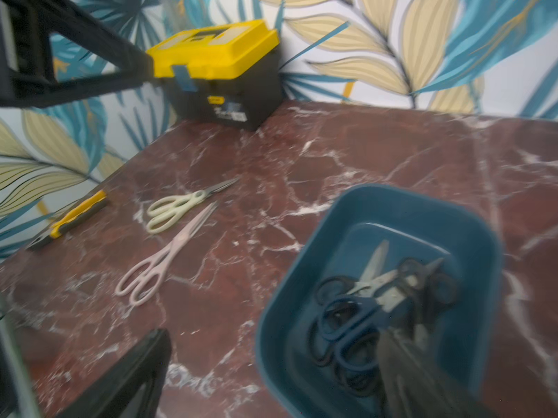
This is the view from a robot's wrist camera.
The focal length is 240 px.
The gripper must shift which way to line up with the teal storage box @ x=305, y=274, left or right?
Right.
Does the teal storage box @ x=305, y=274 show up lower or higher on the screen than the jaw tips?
Higher.
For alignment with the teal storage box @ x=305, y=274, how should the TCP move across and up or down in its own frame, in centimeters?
Right by 3.8cm / down by 10.5cm.
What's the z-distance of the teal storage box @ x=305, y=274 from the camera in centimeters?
Roughly 27.9cm.
